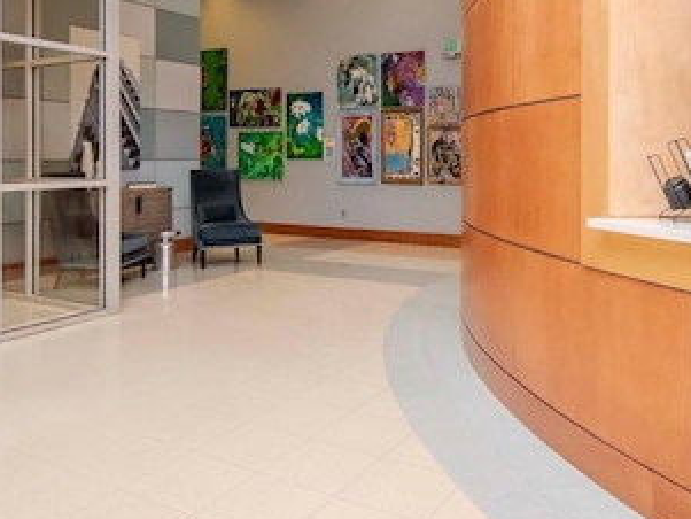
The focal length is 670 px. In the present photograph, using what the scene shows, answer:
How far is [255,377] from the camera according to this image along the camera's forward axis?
14.5 feet

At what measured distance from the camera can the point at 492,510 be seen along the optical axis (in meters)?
2.75

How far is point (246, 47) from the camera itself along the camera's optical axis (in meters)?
11.6

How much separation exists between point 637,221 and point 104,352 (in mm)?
3780

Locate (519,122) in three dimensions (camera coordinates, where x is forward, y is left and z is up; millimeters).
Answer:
(3388, -904, 715)

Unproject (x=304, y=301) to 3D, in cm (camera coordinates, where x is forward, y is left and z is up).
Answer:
(660, 38, -36)

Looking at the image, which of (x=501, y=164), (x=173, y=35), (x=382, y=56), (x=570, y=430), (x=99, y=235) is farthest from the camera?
(x=382, y=56)

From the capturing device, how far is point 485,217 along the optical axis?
4.05m

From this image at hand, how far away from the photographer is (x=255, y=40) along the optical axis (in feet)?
37.7

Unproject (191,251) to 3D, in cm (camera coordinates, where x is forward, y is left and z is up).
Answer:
(949, 211, 17)

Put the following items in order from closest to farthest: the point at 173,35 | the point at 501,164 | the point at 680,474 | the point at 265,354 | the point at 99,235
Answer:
the point at 680,474 < the point at 501,164 < the point at 265,354 < the point at 99,235 < the point at 173,35

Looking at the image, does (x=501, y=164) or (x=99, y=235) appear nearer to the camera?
(x=501, y=164)

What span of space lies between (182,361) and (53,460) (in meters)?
1.54

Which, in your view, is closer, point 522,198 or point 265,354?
point 522,198

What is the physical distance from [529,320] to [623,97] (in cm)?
121

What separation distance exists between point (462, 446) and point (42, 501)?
1811 millimetres

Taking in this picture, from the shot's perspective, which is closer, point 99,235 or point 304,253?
point 99,235

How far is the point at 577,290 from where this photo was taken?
2912 mm

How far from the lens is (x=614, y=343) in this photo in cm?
270

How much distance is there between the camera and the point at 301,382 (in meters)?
4.31

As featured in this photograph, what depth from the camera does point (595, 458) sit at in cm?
287

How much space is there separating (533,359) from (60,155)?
14.7 feet

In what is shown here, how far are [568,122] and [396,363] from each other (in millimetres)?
2256
